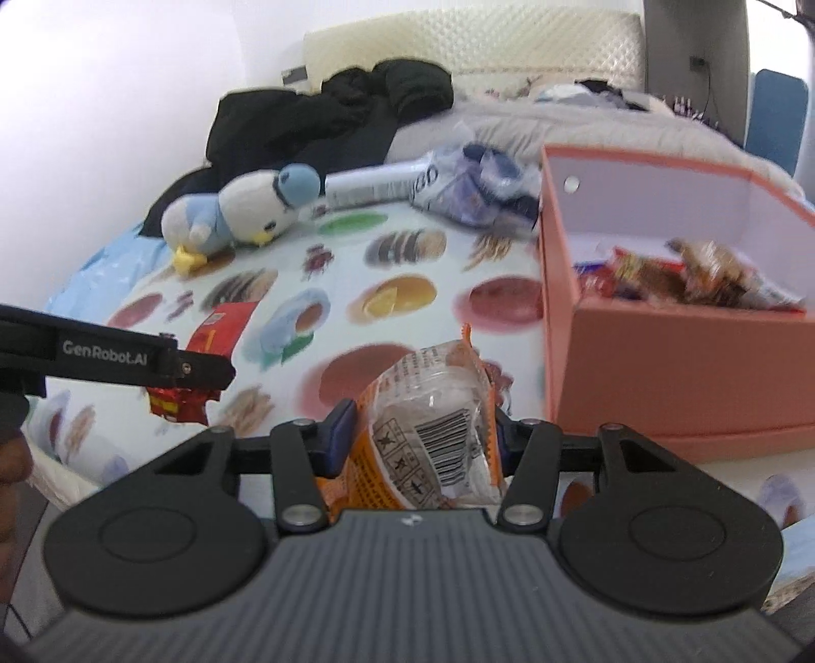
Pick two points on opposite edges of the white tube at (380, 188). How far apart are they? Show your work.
True size ~ 6.2 cm
Edges: (376, 166), (383, 203)
Size in pixels = sqrt((383 - 376)**2 + (203 - 166)**2) = 38 px
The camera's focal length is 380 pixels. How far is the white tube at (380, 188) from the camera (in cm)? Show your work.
Distance = focal length * true size / size in pixels = 380 * 6.2 / 38 = 62.0 cm
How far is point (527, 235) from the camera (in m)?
0.456
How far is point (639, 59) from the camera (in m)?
1.325
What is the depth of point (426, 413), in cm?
10.9
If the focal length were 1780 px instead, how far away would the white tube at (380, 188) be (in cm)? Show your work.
Distance = focal length * true size / size in pixels = 1780 * 6.2 / 38 = 290.4 cm
